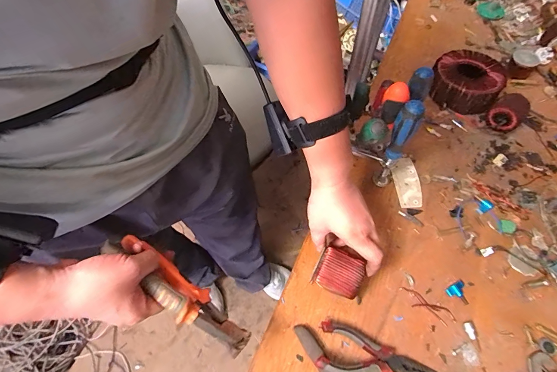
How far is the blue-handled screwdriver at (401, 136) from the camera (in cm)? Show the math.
Edge pixels: (421, 100), (385, 163)
Actual span across the view ≈ 11.1 cm
Apparent span = √((421 - 385)² + (163 - 100)²) = 73 px
Focal length ≈ 310 px
Distance from the camera = focal length × actual span / apparent span = 310 × 11.1 / 73 = 47.1 cm
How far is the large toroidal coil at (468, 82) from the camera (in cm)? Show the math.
Edge pixels: (432, 82), (507, 82)
Actual span across the view ≈ 15.5 cm
Apparent span = 507 - 432 = 75 px
Distance from the camera = focal length × actual span / apparent span = 310 × 15.5 / 75 = 64.1 cm
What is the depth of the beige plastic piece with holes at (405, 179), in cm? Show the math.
Edge pixels: (400, 158), (414, 208)
Actual span across the view ≈ 9.3 cm
Apparent span = √((414 - 400)² + (208 - 158)²) = 52 px
Distance from the camera = focal length × actual span / apparent span = 310 × 9.3 / 52 = 55.4 cm
